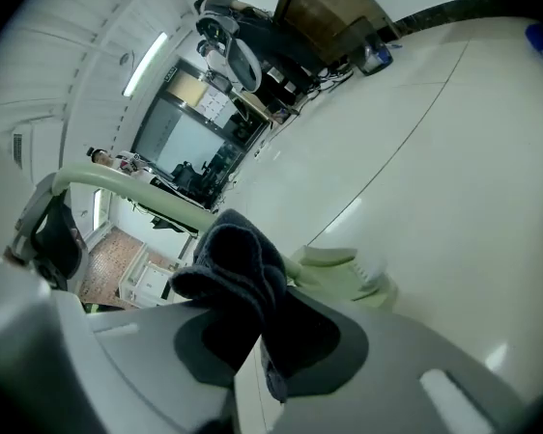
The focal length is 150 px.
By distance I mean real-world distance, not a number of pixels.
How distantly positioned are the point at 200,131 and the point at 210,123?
284 millimetres

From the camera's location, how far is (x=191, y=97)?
2.428m

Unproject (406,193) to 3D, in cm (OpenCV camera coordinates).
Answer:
(21.8, -3.9, 18.2)

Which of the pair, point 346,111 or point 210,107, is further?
point 210,107

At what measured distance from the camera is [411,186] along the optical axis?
7.02 inches

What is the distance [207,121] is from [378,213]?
3688 millimetres

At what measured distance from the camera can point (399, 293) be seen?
5.24 inches

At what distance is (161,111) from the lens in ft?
8.022

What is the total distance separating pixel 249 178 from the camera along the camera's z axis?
1.220m

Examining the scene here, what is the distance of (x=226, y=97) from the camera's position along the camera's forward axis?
2.557 meters

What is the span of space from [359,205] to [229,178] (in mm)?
2569

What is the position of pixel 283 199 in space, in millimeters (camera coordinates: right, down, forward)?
(44, -65, 523)

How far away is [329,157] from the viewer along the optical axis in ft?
1.345

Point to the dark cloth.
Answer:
(238, 270)

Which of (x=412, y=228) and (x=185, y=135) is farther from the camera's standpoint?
(x=185, y=135)

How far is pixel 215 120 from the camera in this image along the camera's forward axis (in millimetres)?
2777

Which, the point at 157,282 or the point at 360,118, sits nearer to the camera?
the point at 360,118

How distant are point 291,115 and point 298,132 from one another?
33.81 inches
